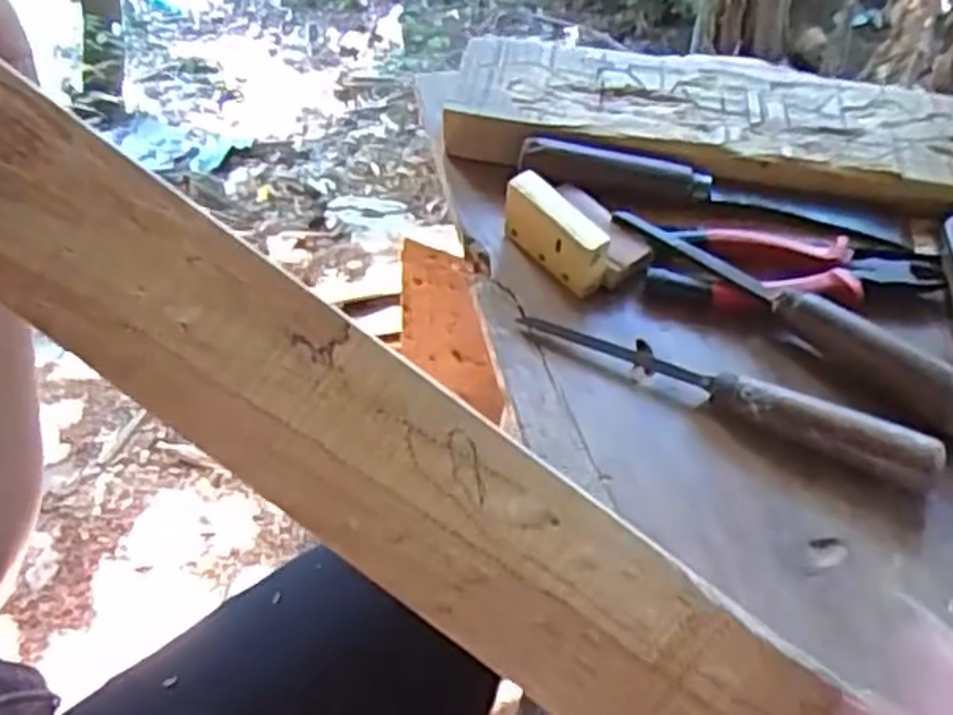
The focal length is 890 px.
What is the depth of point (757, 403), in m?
0.493
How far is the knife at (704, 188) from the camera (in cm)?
61.3
